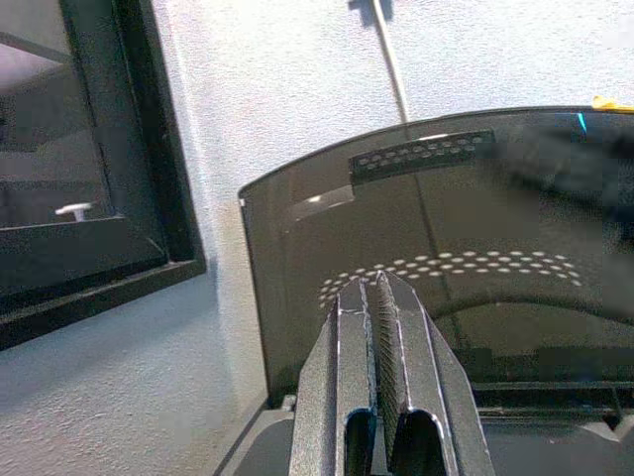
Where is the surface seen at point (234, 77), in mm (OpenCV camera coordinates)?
(-129, -239, 604)

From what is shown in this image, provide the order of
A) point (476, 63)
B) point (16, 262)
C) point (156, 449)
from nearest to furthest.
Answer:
point (16, 262) → point (156, 449) → point (476, 63)

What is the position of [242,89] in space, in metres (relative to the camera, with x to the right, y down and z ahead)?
(-0.117, -0.221, 0.603)

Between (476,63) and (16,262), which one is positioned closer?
(16,262)

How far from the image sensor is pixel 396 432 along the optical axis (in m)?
0.070

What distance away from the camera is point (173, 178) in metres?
0.566

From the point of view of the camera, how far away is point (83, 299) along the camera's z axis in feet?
1.299

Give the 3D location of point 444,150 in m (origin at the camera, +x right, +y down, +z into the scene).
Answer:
(0.126, -0.088, 0.409)

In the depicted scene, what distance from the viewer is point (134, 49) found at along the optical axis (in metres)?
0.551

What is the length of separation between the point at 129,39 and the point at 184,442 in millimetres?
541

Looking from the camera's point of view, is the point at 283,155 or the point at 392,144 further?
the point at 283,155

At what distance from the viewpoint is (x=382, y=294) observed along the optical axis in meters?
0.095

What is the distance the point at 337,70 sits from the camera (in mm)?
579

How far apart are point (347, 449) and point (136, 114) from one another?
583mm

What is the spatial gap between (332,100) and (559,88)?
0.989 feet

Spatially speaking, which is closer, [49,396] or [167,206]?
[49,396]

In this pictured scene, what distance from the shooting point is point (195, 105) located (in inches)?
24.08

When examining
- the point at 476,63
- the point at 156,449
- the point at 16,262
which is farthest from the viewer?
the point at 476,63

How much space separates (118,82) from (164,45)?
102 millimetres

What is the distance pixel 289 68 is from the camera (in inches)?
23.25

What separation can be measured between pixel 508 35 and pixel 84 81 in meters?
0.543

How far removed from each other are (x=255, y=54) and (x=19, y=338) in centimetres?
46.8

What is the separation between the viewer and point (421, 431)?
7.0cm
